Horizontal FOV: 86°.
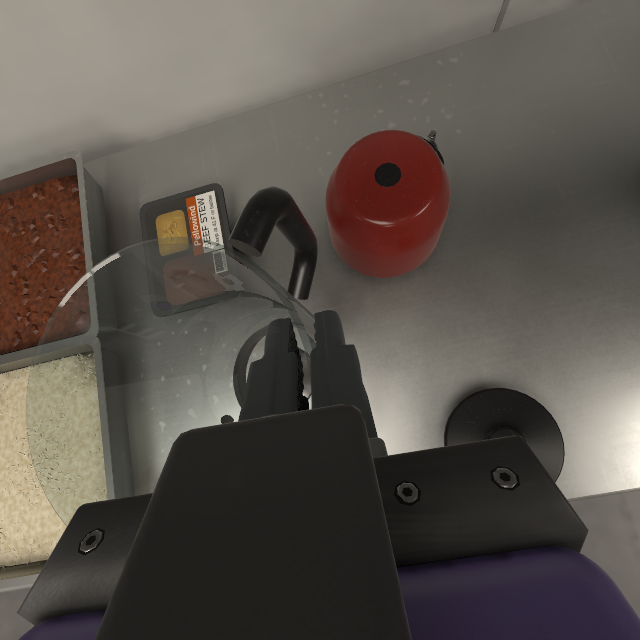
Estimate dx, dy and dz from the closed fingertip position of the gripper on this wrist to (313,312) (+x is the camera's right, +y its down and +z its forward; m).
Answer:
(-0.005, -0.021, 0.382)

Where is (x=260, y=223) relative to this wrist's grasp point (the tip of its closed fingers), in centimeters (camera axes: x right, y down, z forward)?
(-2.4, -5.7, 1.0)

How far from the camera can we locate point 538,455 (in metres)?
0.440

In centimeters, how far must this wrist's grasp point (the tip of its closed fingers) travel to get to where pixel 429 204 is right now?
29.7

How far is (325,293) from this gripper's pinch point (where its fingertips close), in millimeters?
387

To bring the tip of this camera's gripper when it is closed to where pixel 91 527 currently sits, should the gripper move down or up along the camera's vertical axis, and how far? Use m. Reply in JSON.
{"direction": "down", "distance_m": 0.032}

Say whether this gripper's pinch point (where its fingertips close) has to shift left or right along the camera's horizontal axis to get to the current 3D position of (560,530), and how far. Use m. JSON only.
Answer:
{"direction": "right", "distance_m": 0.043}

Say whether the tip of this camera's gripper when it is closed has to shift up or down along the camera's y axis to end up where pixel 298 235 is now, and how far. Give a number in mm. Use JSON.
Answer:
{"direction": "up", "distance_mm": 63}

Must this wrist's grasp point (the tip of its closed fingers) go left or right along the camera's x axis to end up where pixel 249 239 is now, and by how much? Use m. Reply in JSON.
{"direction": "left", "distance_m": 0.029}

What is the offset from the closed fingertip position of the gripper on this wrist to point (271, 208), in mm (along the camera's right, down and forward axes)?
(-19, -65, 13)

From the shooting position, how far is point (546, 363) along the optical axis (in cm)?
47.8

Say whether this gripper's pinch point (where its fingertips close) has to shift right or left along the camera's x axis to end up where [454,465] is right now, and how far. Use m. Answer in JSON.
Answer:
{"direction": "right", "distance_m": 0.031}

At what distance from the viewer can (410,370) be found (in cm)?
50.4

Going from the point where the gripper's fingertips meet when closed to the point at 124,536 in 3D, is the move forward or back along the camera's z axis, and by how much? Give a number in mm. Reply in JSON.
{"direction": "back", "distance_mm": 92}

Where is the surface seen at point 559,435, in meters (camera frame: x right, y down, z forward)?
(0.309, 0.149, 0.441)

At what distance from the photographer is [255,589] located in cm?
3.5

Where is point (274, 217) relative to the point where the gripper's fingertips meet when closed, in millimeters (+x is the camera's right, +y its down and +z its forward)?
(-18, -61, 15)

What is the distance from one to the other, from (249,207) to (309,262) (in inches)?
3.65
